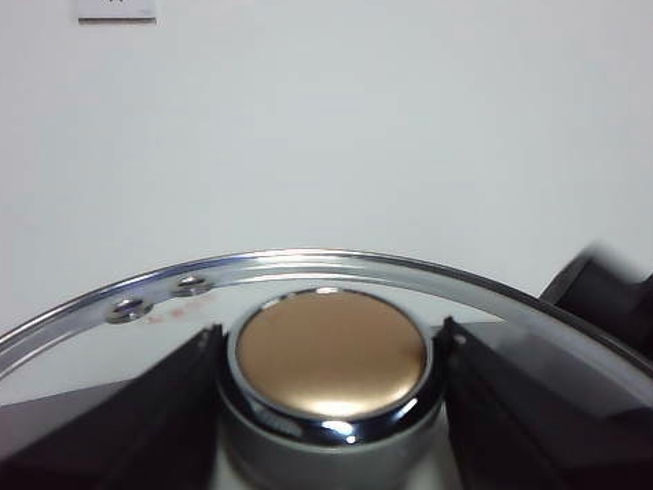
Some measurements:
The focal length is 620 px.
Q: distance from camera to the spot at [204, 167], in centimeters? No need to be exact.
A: roughly 77 centimeters
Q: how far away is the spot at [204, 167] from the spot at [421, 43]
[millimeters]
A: roughly 331 millimeters
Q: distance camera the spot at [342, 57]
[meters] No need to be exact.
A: roughly 0.78 meters
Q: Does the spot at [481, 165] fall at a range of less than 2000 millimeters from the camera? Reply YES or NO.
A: YES
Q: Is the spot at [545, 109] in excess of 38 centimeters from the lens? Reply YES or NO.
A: YES
